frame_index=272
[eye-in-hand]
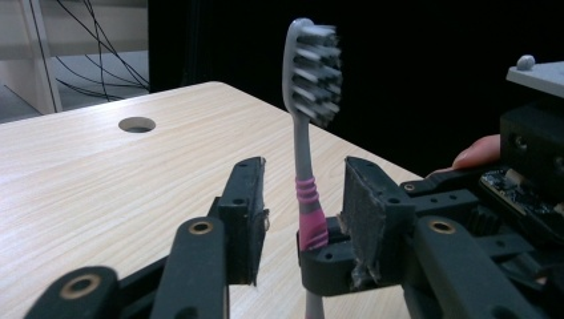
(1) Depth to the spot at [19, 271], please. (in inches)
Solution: 8.5 inches
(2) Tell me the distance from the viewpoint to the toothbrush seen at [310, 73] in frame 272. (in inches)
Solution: 3.7 inches
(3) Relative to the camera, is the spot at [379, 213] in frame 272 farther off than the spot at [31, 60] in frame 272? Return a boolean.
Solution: false
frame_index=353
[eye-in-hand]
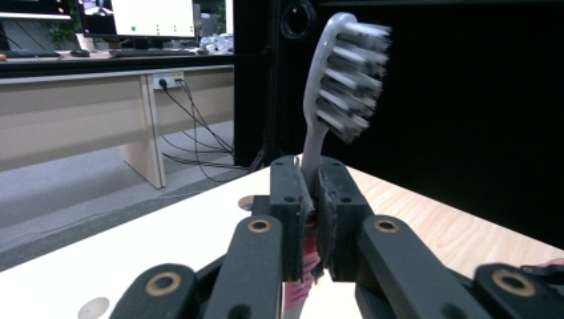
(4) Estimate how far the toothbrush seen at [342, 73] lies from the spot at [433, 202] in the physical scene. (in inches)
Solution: 20.1 inches
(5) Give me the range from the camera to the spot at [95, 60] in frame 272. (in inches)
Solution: 67.1 inches
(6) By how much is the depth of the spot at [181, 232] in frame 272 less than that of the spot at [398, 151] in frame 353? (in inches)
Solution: 42.4 inches
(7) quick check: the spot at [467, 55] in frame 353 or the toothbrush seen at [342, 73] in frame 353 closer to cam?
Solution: the toothbrush seen at [342, 73] in frame 353
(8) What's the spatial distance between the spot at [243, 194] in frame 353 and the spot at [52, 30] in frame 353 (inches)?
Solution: 141.5 inches
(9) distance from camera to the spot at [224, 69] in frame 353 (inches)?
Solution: 67.3 inches
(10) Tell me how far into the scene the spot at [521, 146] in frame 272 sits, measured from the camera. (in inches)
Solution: 5.0 inches
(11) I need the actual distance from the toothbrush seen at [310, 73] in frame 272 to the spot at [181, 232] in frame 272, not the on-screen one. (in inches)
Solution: 2.4 inches
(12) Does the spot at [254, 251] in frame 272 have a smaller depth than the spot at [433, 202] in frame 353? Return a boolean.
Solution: true
